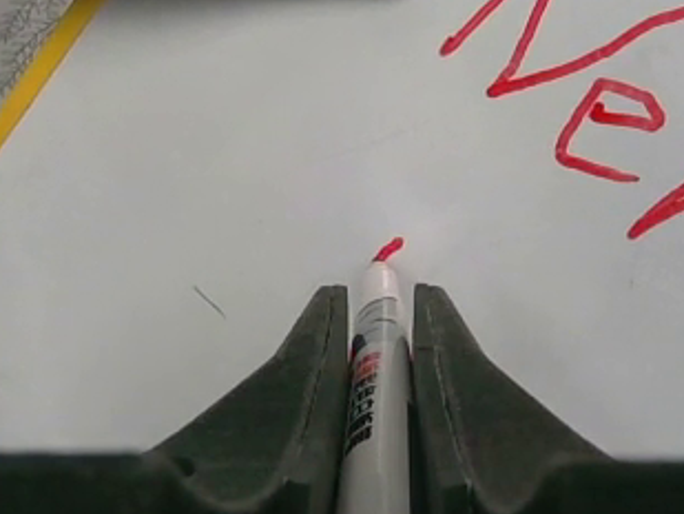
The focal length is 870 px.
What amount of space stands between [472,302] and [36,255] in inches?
4.29

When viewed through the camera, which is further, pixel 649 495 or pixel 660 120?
pixel 660 120

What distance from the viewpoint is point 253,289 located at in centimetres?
21.0

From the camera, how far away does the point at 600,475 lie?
0.04 m

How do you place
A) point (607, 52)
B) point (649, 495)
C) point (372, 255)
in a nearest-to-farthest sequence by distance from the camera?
point (649, 495) < point (607, 52) < point (372, 255)

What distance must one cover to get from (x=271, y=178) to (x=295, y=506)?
0.458 ft

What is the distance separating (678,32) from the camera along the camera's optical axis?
175 millimetres

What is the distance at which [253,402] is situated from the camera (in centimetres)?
9.8

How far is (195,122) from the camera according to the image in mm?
204

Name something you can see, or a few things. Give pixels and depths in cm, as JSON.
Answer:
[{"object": "whiteboard", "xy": [171, 184], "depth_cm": 20.9}, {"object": "marker", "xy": [370, 428], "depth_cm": 10.5}]

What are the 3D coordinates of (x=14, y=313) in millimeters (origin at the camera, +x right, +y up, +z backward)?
(-83, -14, -227)

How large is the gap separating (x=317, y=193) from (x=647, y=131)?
7.5 cm

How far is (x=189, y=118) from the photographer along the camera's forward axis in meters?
0.20

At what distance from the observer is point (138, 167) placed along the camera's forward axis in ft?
0.69

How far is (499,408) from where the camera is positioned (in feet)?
0.31

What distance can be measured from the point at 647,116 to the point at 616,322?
0.05m

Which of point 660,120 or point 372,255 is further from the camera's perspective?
point 372,255

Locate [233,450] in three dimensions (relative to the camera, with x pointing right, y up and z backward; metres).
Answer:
(-0.010, -0.018, -0.083)
